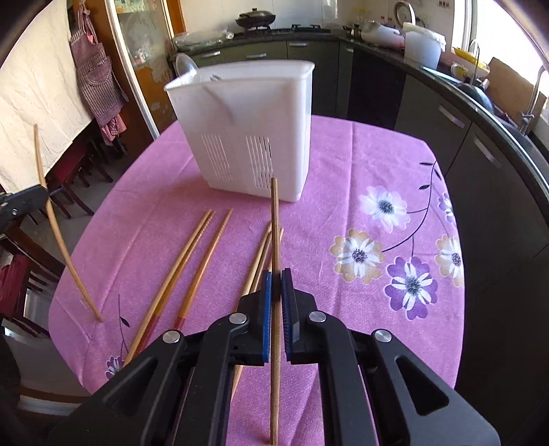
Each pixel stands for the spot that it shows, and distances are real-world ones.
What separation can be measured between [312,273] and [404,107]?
900 millimetres

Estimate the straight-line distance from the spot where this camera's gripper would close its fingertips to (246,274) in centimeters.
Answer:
9.0

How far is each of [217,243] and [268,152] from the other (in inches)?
4.55

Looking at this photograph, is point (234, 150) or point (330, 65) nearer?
point (234, 150)

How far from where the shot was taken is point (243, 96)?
15.1 cm

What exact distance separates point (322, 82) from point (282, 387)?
183.5 centimetres

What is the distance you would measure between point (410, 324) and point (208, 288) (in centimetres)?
21.3

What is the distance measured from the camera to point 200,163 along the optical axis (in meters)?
0.244

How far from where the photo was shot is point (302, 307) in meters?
0.090

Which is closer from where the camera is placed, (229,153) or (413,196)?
(229,153)

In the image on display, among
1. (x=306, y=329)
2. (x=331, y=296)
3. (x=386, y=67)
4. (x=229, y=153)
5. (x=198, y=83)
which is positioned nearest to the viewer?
(x=306, y=329)

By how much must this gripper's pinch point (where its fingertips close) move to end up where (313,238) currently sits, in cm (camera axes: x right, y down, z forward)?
(4.4, -2.3, 10.1)

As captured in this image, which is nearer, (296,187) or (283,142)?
(283,142)

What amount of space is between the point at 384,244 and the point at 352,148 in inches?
7.10

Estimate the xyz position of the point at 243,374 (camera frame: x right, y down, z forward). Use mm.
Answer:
(-27, 135, 157)

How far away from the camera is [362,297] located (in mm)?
187

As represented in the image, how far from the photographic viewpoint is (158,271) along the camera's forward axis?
222mm

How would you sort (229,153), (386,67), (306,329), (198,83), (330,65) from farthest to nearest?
1. (330,65)
2. (386,67)
3. (229,153)
4. (198,83)
5. (306,329)

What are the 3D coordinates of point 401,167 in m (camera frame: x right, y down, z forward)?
(0.206, -0.093, 0.284)

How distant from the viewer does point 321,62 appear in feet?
4.010

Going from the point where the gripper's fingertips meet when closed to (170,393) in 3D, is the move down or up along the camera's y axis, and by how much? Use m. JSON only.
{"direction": "down", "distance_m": 0.017}

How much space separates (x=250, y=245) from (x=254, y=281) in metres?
0.044

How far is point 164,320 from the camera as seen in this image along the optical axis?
0.188 metres

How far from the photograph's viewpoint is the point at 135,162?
1.188 feet

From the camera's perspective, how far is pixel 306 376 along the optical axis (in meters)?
0.151

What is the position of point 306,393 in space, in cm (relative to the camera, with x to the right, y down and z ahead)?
(3.0, 14.8, 14.2)

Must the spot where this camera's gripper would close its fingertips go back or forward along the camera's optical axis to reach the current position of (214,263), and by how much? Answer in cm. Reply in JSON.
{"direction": "forward", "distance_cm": 9.3}
